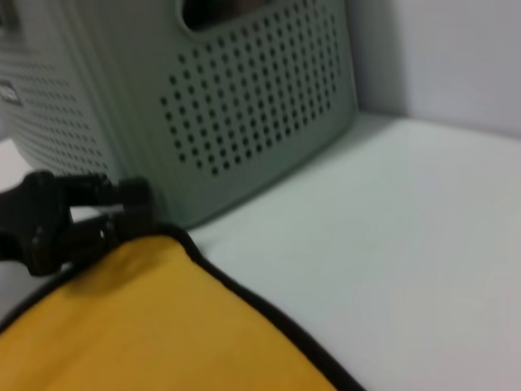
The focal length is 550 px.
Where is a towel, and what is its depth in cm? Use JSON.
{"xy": [137, 354], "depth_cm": 28.8}
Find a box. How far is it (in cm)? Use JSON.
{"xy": [246, 100], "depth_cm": 40.7}
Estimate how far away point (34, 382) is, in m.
0.288
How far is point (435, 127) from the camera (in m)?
0.461
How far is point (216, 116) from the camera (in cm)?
39.6
